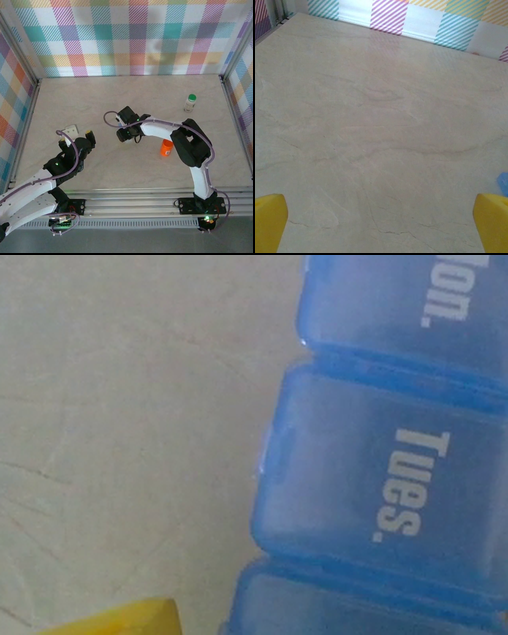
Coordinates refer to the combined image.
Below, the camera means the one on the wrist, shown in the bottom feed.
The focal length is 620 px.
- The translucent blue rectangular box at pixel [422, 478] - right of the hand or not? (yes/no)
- yes
